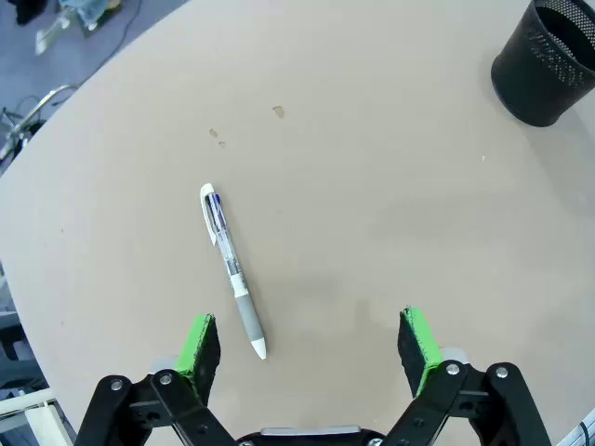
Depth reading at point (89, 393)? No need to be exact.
26 centimeters

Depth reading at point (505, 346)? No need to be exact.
22 centimeters

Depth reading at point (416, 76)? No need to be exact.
25 centimeters

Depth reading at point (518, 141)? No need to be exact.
23 centimeters

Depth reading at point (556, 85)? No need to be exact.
17 centimeters

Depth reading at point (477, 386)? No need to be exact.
9 centimeters

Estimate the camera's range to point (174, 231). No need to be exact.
26 centimeters

